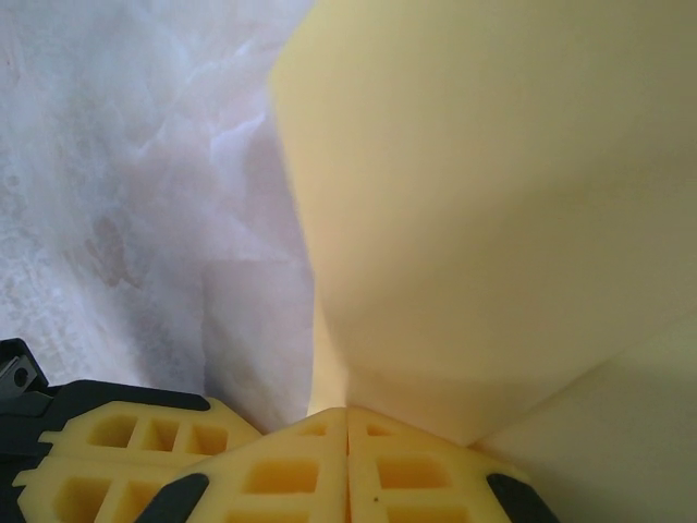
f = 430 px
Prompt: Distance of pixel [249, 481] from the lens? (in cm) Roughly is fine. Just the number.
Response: 7

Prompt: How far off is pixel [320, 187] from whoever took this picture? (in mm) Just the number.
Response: 75

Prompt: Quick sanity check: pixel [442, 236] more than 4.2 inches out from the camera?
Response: No

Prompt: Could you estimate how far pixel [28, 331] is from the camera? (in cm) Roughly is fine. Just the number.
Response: 31

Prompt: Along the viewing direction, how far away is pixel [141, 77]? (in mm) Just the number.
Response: 102

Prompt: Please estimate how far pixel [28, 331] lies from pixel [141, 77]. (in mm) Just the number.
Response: 293

